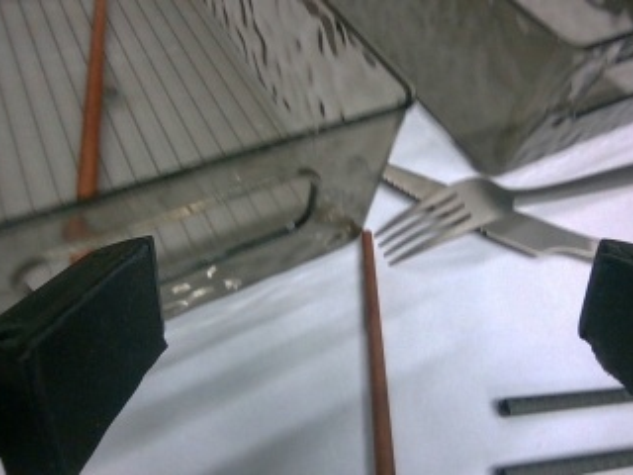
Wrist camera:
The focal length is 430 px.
Input: Please report the distance between the lens and the brown chopstick at (372, 347). Answer in mm. Use a full sentence.
Output: The brown chopstick at (372, 347) is at a depth of 163 mm.
Input: Please report the distance between the lens and the spot at (471, 159). Answer in mm. Use a full sentence.
Output: The spot at (471, 159) is at a depth of 227 mm.
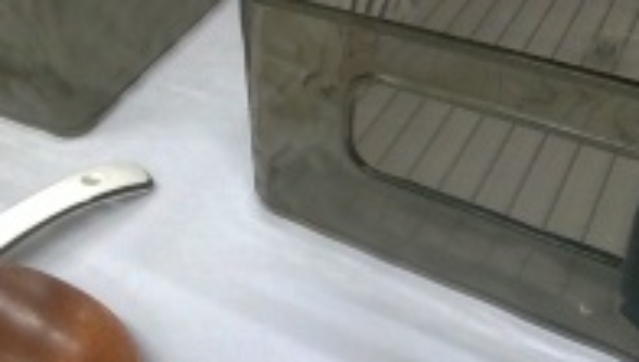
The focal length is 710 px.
Input: Please report the distance between the lens and the wooden spoon at (34, 360). Answer in mm. Use a full sentence.
Output: The wooden spoon at (34, 360) is at a depth of 165 mm.
Input: Please report the distance between the lens and the spot at (184, 262). Answer in mm. Use a full sentence.
Output: The spot at (184, 262) is at a depth of 209 mm.
